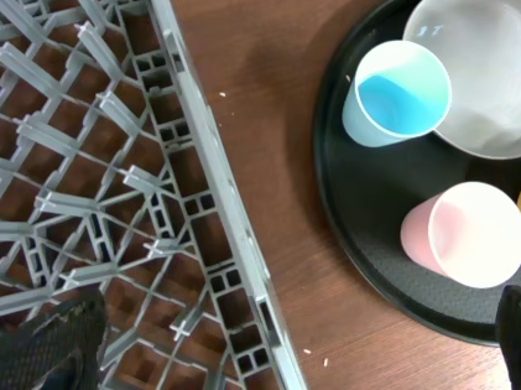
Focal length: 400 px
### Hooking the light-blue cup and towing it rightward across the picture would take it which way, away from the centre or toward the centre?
away from the centre

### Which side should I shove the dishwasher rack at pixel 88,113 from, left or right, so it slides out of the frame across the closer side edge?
right

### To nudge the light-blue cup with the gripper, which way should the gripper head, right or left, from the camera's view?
right

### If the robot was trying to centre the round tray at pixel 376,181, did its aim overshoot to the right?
no

